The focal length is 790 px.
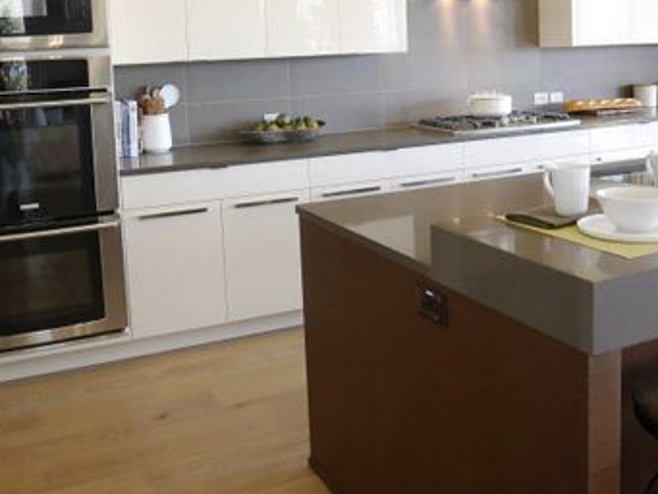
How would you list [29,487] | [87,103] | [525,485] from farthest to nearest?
[87,103] → [29,487] → [525,485]

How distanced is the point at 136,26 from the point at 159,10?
0.13 m

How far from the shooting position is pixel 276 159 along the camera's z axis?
368 centimetres

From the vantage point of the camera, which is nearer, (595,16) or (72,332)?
(72,332)

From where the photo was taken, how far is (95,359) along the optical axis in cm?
367

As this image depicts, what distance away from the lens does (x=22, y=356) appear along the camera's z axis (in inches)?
136

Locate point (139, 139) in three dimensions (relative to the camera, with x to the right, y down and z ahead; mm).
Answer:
(-904, -529, 3805)

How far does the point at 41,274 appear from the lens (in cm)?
340

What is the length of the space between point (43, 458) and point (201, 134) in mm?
1811

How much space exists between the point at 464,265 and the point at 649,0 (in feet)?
13.1

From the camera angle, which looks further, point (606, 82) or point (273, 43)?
point (606, 82)

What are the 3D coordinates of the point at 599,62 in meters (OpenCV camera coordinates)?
(1.85, -1.26, 5.16)

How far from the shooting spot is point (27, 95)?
10.5ft

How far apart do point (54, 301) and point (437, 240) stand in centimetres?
225

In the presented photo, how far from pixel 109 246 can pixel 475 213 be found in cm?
195

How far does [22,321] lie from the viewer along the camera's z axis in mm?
3416

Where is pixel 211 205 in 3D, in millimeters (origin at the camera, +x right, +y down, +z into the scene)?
(-528, -203, 3614)

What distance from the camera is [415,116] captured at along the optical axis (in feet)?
15.2

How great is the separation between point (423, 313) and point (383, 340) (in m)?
0.27

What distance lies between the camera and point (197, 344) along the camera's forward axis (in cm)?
382

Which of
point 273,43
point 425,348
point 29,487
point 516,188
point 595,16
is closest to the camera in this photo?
point 425,348

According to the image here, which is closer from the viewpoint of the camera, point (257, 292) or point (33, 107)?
point (33, 107)

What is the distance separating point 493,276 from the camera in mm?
1544
